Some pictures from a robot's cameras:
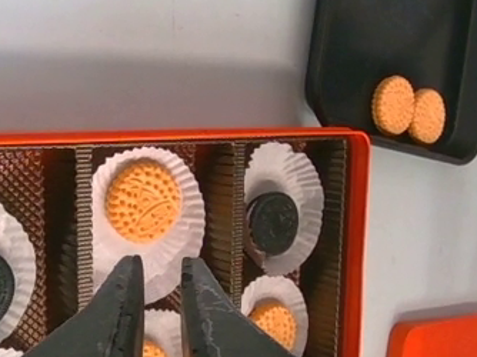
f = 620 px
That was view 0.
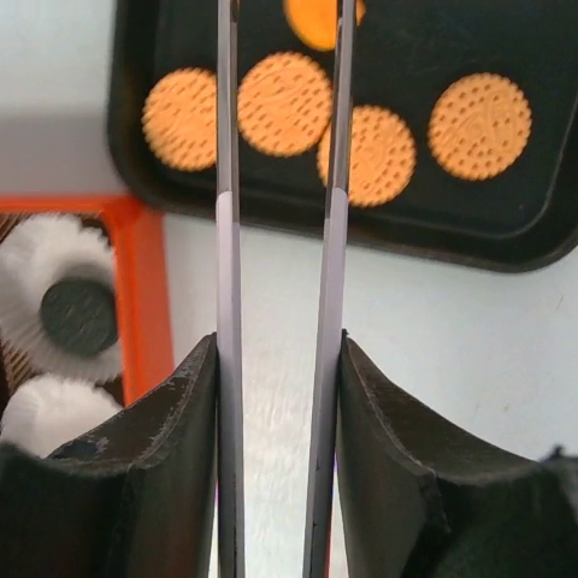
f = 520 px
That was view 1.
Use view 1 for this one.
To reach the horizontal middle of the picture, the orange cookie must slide left.
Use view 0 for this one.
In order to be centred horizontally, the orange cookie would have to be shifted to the right.
